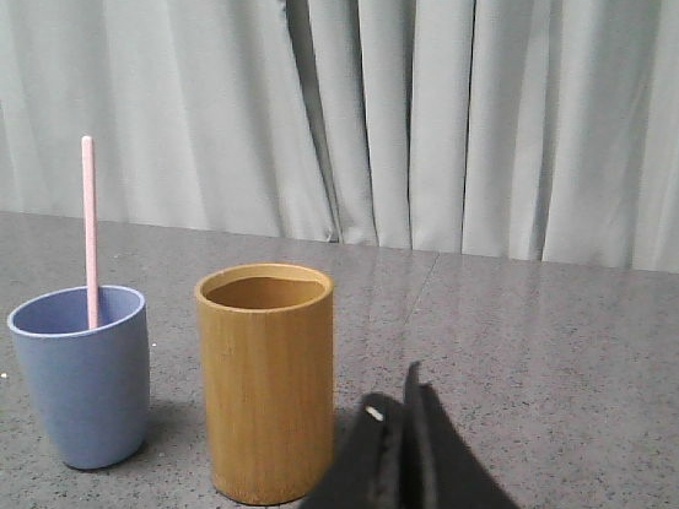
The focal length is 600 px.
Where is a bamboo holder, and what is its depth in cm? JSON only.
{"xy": [265, 313], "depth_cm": 33.2}
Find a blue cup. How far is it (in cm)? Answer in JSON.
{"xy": [86, 374], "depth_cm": 36.8}
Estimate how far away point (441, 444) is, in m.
0.090
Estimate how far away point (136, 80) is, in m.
0.871
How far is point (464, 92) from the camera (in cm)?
76.1
